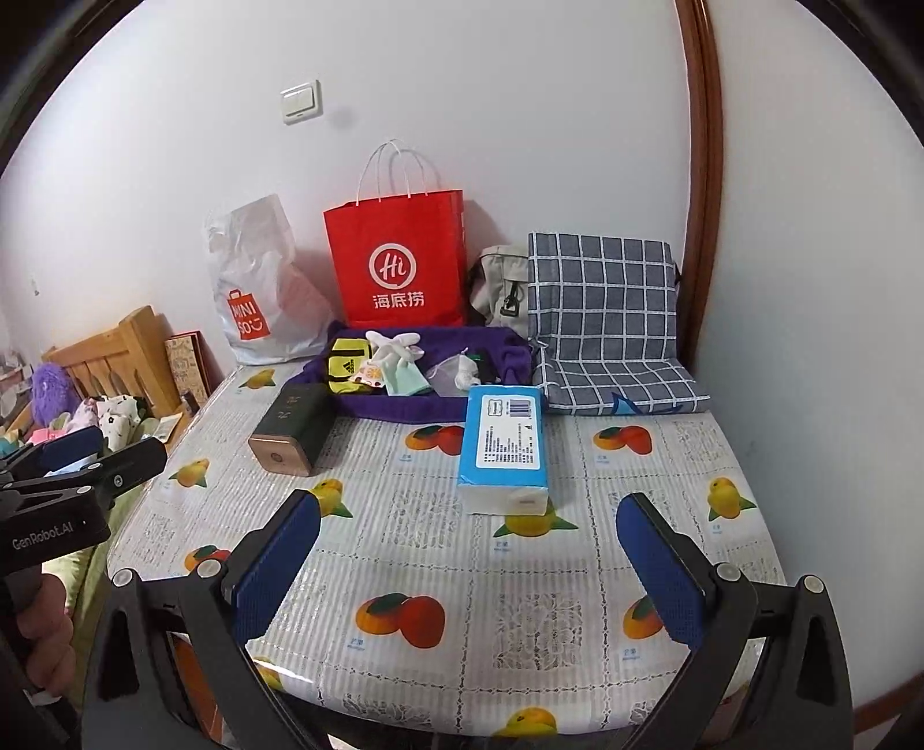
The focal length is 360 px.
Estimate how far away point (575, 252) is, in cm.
52.0
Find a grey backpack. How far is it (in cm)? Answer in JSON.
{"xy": [502, 272], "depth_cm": 59.5}
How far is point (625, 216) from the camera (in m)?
0.61
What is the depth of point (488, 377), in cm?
55.6
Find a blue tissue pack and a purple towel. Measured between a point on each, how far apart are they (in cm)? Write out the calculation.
Blue tissue pack: at (502, 462), depth ≈ 35.2 cm
Purple towel: at (508, 350), depth ≈ 55.4 cm
Offset across the image ≈ 13.9 cm
Depth offset = 55.4 - 35.2 = 20.2 cm
Total distance = √(offset across the image² + depth offset²) = √(13.9² + 20.2²) = 24.5 cm
